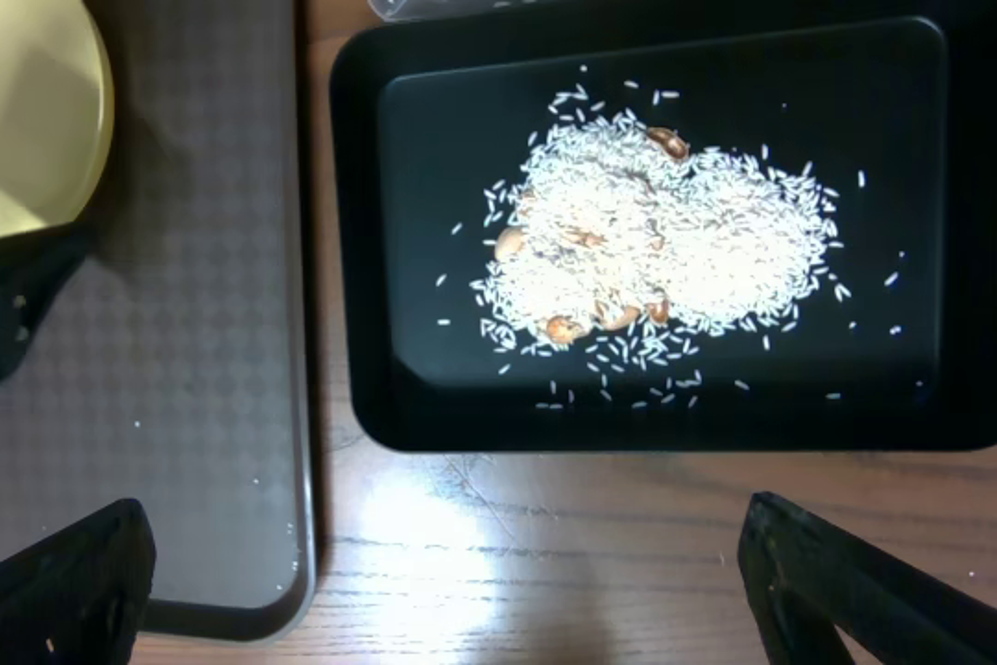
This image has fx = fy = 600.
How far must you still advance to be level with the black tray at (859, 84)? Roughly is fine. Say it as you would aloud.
Twenty-one centimetres
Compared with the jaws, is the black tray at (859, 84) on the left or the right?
Right
